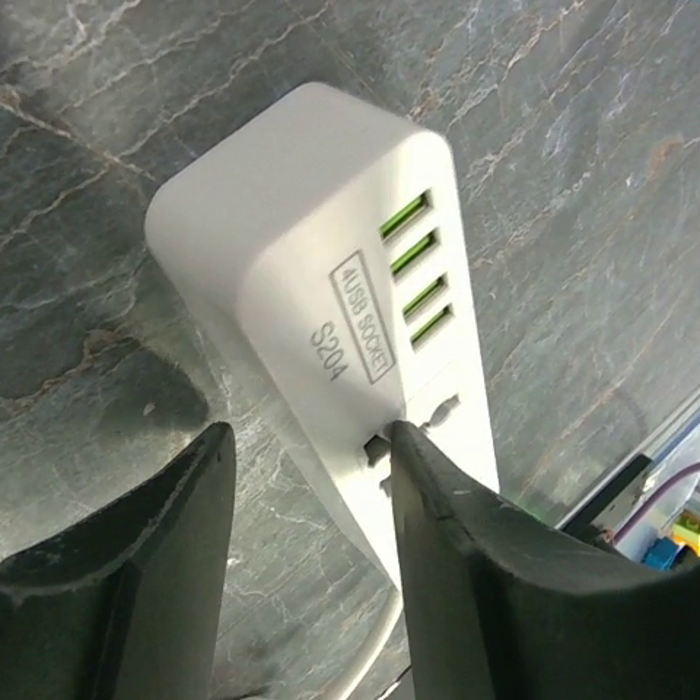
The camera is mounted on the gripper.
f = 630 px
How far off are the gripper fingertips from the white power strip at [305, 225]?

64 mm

